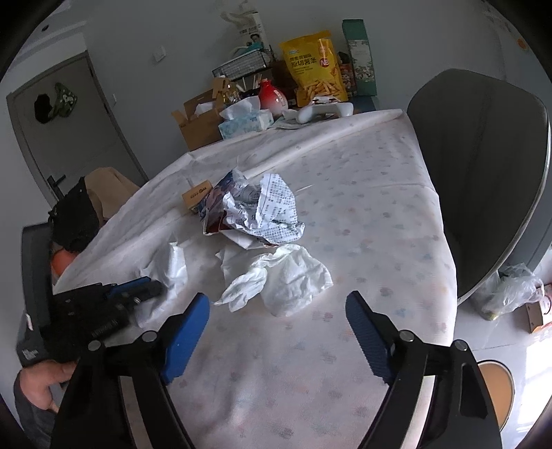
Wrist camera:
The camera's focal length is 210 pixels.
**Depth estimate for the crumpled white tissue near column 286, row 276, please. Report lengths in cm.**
16.3

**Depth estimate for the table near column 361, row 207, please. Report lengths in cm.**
21.1

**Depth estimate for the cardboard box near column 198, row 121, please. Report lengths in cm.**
57.5

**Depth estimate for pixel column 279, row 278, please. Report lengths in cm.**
16.4

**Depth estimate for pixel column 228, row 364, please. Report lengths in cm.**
13.3

